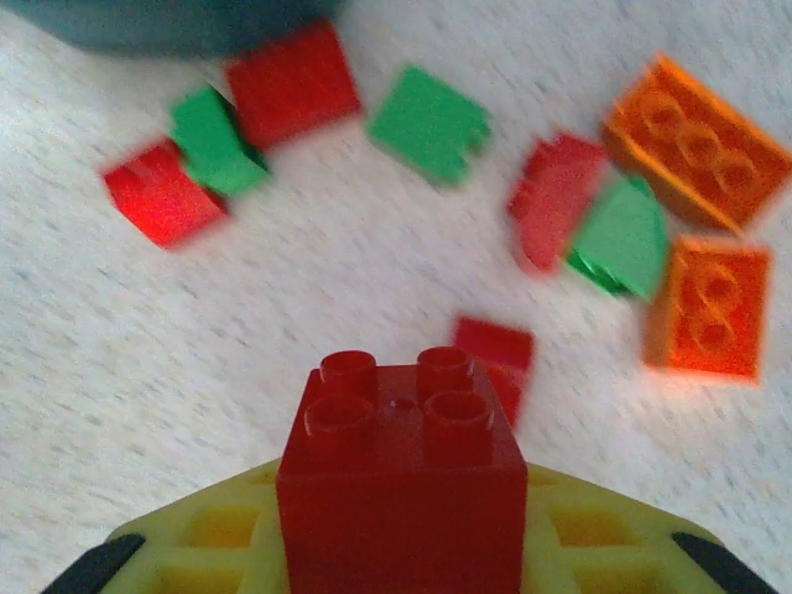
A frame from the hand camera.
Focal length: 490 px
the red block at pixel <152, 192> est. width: 3 cm
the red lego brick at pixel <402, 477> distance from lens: 5 cm
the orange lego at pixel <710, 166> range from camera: 17 cm
